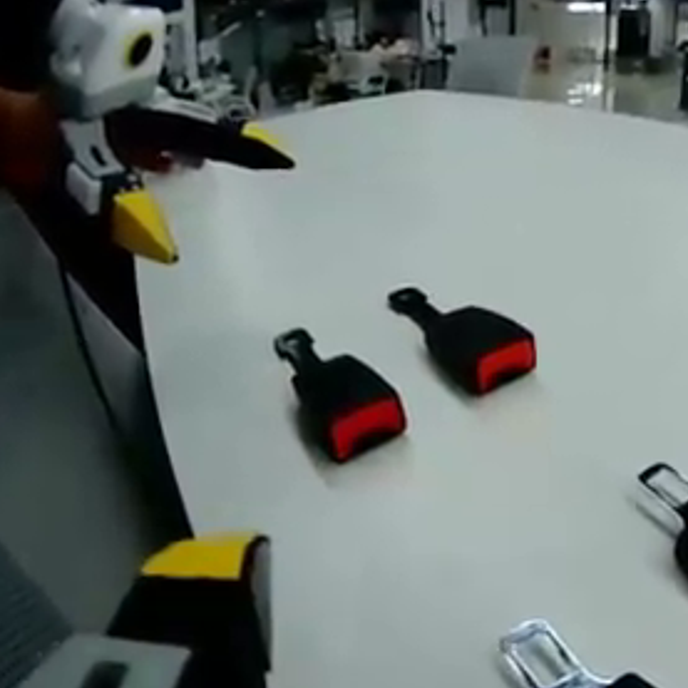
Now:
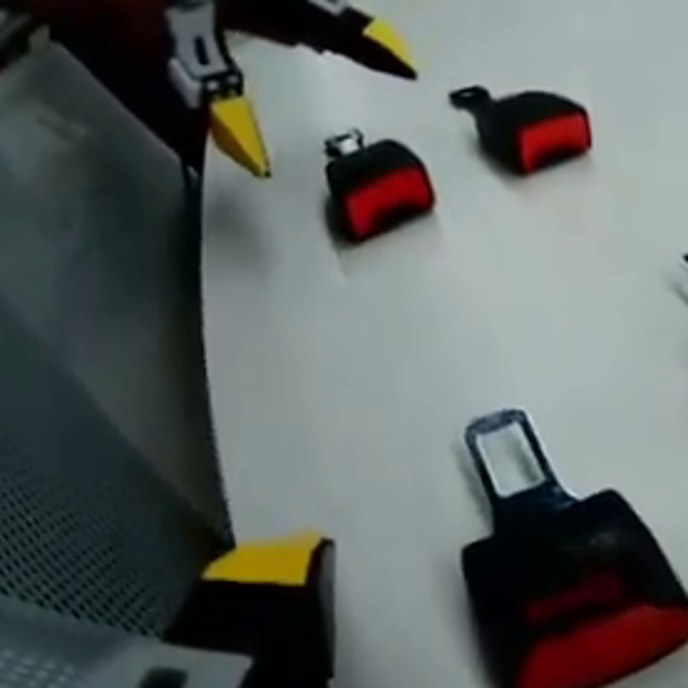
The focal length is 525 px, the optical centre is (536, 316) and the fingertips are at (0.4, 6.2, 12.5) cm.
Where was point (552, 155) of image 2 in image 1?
[504, 376]
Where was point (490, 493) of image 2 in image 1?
out of view
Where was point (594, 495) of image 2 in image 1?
[619, 678]
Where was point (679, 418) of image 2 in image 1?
[656, 608]
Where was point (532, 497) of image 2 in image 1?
out of view
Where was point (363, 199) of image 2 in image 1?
[344, 427]
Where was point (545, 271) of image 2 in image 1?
[519, 495]
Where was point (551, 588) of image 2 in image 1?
out of view
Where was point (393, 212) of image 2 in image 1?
[371, 436]
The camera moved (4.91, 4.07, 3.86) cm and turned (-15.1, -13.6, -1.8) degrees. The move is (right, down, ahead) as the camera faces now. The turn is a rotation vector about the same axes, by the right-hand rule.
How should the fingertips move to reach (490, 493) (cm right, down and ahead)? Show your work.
Same point in image 1: out of view, so can't triangulate
Depth by eye ≈ 14.7 cm
Right of the camera ≈ -1.3 cm
Down from the camera ≈ 5.2 cm
Offset = (right, down, depth) - fingertips = (-1.3, 5.2, 14.7) - (0.4, 6.2, 12.5) = (-1.7, -1.0, 2.2) cm
Between the fingers? no
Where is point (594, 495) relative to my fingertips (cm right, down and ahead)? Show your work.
Same point in image 1: (619, 678)
Lens distortion: too large to triangulate
Depth by eye ≈ 13.1 cm
Right of the camera ≈ 1.5 cm
Down from the camera ≈ 4.7 cm
Offset = (right, down, depth) - fingertips = (1.5, 4.7, 13.1) - (0.4, 6.2, 12.5) = (1.1, -1.5, 0.6) cm
Between the fingers? maybe
